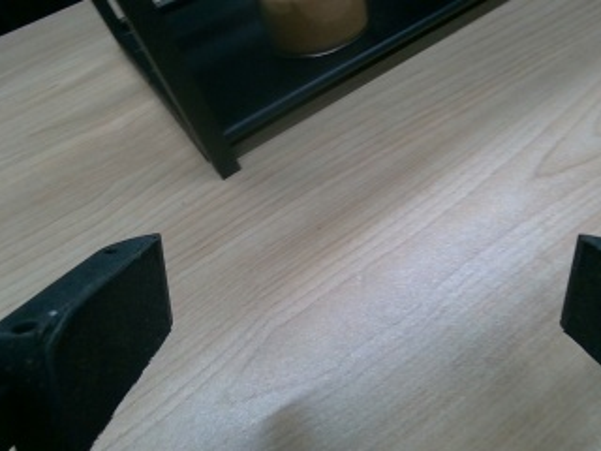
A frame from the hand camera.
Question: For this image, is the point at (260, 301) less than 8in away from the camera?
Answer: yes

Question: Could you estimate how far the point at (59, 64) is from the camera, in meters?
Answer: 0.297

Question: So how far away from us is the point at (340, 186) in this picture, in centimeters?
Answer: 15.1

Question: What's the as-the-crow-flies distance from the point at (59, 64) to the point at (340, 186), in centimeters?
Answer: 25.6

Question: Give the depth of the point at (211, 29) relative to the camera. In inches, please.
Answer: 9.6

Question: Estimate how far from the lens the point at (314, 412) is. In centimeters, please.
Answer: 10.0

